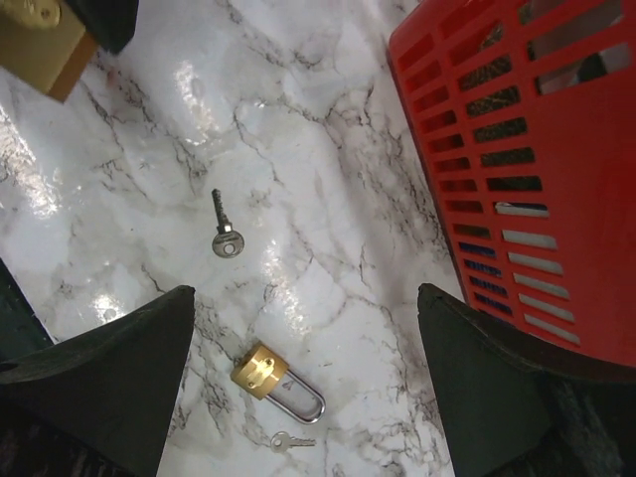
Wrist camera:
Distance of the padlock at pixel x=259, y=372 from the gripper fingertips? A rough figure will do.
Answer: 13 cm
